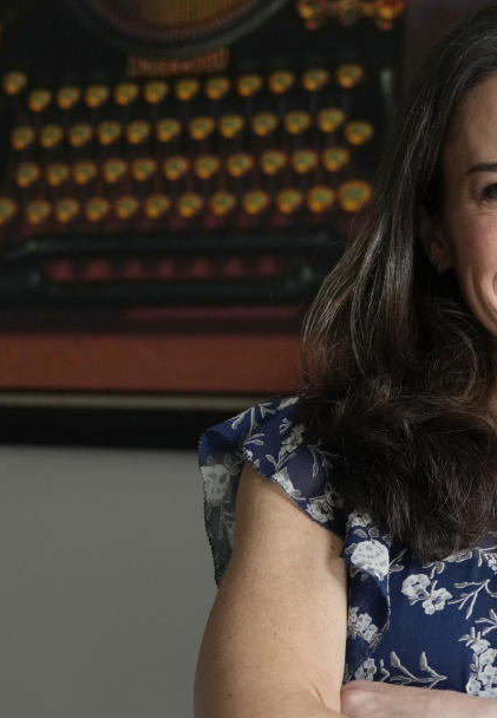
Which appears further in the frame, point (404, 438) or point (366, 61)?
point (366, 61)

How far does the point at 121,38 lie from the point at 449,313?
4.65 feet

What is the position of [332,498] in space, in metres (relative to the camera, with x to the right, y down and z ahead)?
(0.07, 0.12, 1.39)

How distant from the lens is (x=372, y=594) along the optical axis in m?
1.35

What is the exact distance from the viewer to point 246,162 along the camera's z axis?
2629 mm

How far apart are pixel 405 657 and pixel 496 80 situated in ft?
1.66

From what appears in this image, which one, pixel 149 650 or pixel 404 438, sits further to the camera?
pixel 149 650

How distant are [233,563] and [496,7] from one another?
1.86 feet

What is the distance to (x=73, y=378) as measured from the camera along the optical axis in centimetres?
275

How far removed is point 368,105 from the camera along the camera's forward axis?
2.53 meters

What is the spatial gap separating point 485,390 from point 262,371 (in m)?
1.15

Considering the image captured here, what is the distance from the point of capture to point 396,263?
1.47 meters

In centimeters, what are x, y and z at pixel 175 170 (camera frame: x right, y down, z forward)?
(-12, -30, 269)

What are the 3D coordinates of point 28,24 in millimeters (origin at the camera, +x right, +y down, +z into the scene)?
(-374, -571, 2853)

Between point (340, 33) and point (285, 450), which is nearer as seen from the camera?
point (285, 450)

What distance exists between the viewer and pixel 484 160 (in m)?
1.43

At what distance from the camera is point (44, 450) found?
2787 mm

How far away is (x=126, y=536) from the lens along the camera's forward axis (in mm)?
2693

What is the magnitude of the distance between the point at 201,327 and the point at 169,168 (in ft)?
0.87

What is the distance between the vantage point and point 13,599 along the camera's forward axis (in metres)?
2.80

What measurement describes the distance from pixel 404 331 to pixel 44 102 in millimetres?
1495
